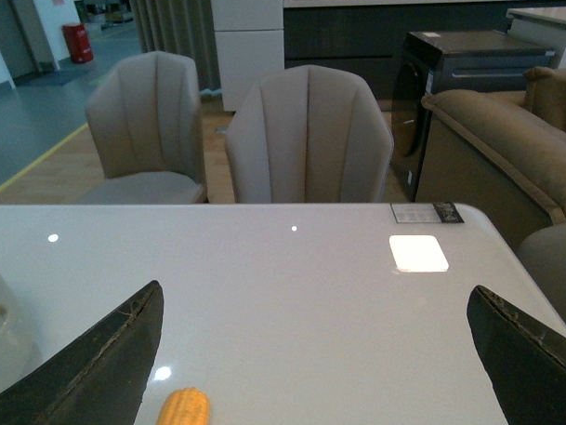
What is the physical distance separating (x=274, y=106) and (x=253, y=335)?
687mm

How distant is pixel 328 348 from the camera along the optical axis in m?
0.51

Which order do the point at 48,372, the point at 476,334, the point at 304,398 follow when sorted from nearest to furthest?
the point at 48,372
the point at 476,334
the point at 304,398

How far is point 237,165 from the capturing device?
1.01m

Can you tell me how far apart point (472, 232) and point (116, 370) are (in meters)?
0.77

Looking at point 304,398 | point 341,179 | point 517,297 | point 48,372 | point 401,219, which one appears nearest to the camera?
point 48,372

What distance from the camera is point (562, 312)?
0.57 m

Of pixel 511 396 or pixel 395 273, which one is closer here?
pixel 511 396

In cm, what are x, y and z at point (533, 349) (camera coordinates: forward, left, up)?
(7.6, -5.2, -2.9)

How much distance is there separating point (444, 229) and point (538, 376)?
28.26 inches

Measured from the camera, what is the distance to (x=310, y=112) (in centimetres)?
104.2

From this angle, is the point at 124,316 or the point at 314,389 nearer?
the point at 124,316

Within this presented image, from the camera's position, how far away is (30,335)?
48.5cm

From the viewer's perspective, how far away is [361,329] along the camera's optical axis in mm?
533

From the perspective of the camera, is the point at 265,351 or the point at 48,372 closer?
the point at 48,372

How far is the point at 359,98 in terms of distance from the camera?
3.325 feet

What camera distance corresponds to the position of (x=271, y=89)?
1.02 meters

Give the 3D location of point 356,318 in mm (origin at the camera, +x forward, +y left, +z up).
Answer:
(552, -110, -159)

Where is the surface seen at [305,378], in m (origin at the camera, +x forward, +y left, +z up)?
(0.466, -0.028, -0.209)

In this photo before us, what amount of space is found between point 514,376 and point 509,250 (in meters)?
0.71

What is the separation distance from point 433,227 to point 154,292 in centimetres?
73.4

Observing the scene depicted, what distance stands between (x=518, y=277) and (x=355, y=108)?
0.60 meters

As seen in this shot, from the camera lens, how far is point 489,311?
0.296 ft
